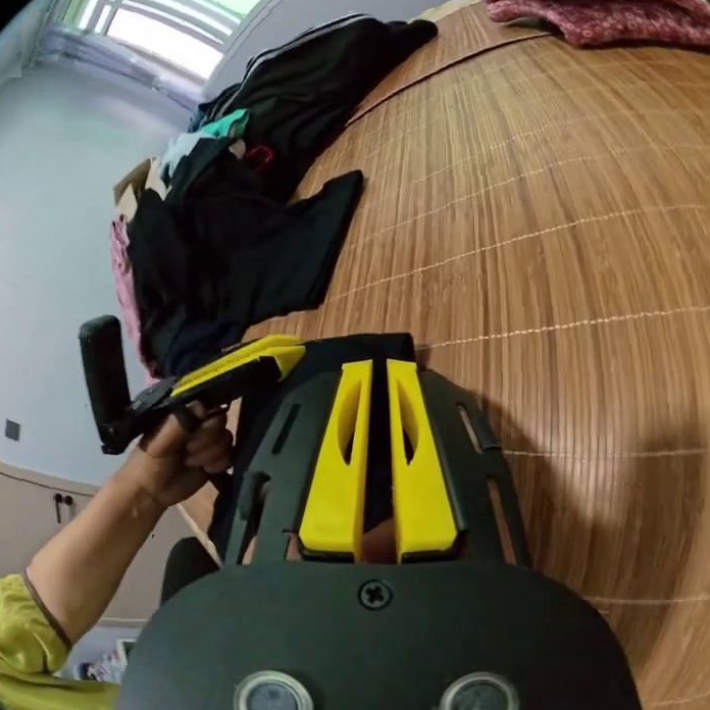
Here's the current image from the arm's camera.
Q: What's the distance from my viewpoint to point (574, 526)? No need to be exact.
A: 10 cm.
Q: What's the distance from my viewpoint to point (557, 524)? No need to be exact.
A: 11 cm.
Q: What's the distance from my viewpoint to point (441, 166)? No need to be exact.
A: 27 cm.
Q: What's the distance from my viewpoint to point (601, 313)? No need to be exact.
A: 13 cm.
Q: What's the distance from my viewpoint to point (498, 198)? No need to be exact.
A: 21 cm.
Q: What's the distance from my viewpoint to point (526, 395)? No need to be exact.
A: 15 cm.
